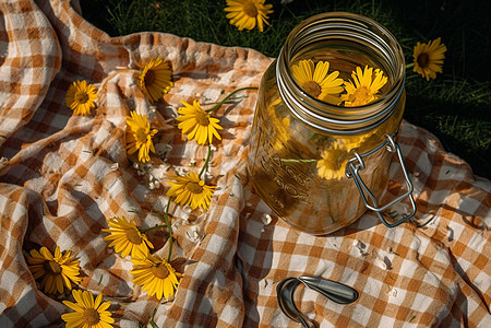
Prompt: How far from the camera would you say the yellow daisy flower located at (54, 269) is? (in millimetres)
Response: It's 681 millimetres away.

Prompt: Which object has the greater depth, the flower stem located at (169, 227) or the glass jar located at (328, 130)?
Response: That's the flower stem.

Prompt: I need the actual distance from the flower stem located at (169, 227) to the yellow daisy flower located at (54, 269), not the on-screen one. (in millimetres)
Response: Straight line: 94 millimetres.

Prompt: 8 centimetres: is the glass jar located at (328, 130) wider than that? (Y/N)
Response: Y

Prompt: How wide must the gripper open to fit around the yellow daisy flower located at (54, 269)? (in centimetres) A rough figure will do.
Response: Roughly 5 centimetres.

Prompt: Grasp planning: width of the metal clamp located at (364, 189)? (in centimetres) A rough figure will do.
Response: I'd say 3 centimetres.

